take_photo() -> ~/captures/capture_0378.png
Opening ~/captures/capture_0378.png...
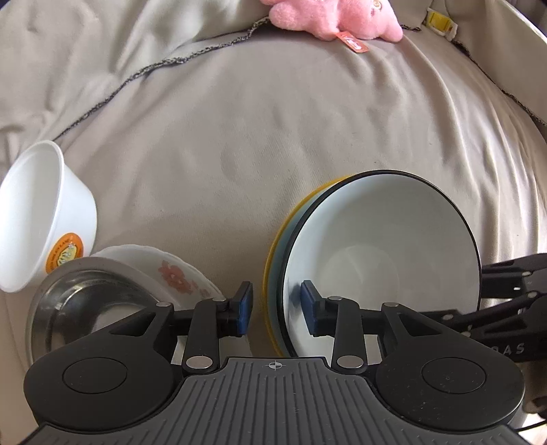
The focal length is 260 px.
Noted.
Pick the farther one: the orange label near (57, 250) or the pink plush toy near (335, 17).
the pink plush toy
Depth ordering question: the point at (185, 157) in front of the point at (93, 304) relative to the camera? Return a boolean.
false
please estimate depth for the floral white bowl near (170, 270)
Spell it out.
eighteen centimetres
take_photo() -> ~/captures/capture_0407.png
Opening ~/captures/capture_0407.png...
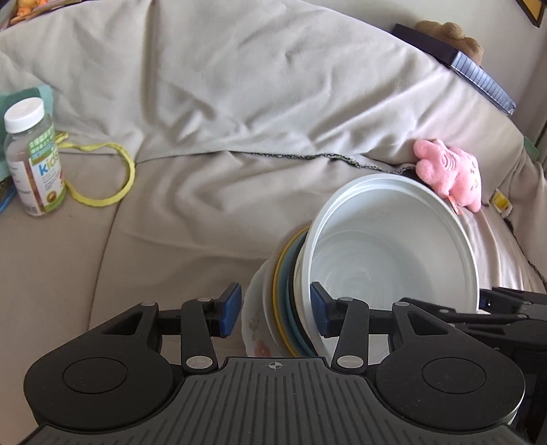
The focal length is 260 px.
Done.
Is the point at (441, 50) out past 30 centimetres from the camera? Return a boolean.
true
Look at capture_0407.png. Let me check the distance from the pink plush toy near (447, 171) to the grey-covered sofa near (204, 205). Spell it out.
fifty-one centimetres
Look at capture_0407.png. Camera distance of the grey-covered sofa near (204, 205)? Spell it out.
thirty-four centimetres
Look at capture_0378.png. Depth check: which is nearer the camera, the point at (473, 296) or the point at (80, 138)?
the point at (473, 296)
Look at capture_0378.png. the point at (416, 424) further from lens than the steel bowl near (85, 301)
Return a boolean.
false
